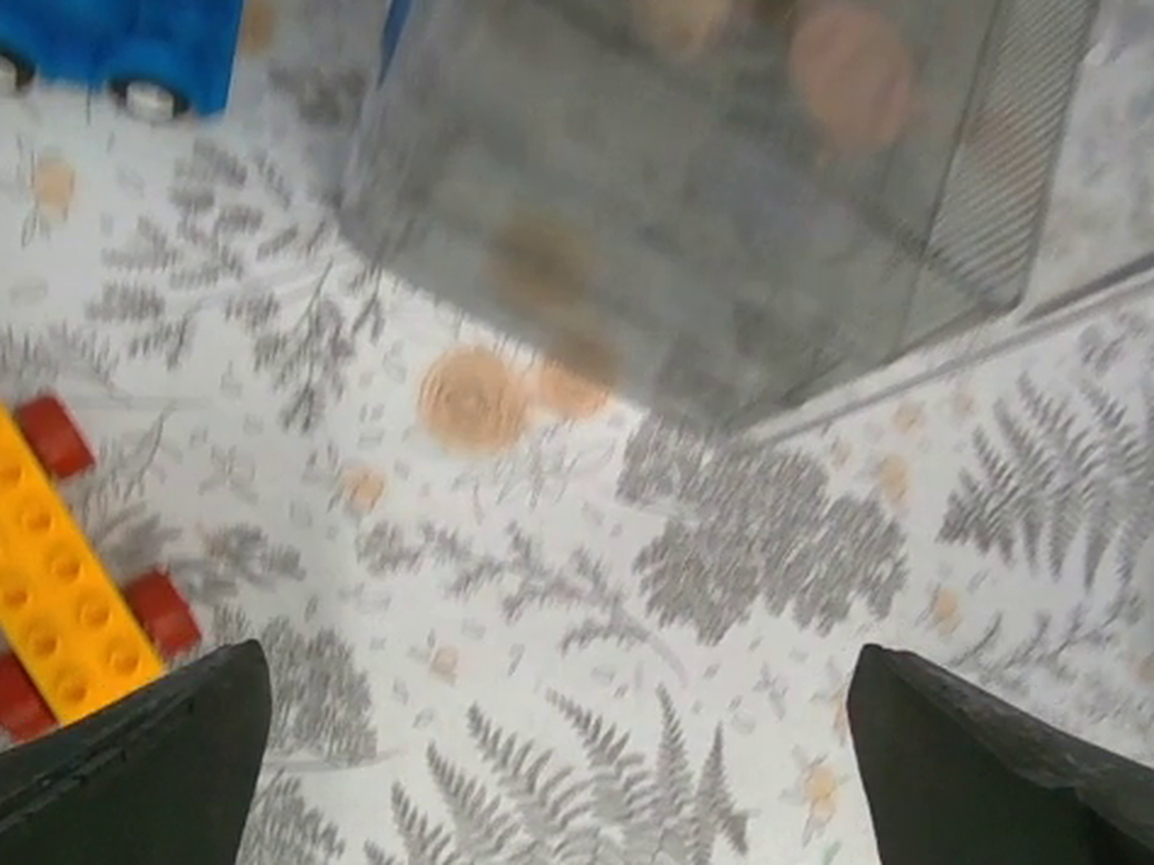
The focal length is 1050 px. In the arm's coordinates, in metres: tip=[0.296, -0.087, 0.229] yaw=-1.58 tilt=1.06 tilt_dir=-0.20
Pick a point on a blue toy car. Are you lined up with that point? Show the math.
Blue toy car: at (115, 18)
Spot straight below the gripper: (355, 690)
Error right in the image ≈ -0.087 m
Error up in the image ≈ 0.207 m
Image right, in the arm's axes = (cos(yaw), sin(yaw)) = (cos(-1.58), sin(-1.58)) = (-0.009, -1.000)
Image up, in the arm's axes = (-sin(yaw), cos(yaw)) = (1.000, -0.009)
Move = error right × image right + error up × image up = -0.087 × (-0.009, -1.000) + 0.207 × (1.000, -0.009) = (0.208, 0.085) m
New position = tip + move = (0.296, -0.087) + (0.208, 0.085) = (0.504, -0.002) m
Length of the move = √(0.208² + 0.085²) = 0.225 m
Lined up (within 0.02 m)? 0.225 ≥ 0.02, so no
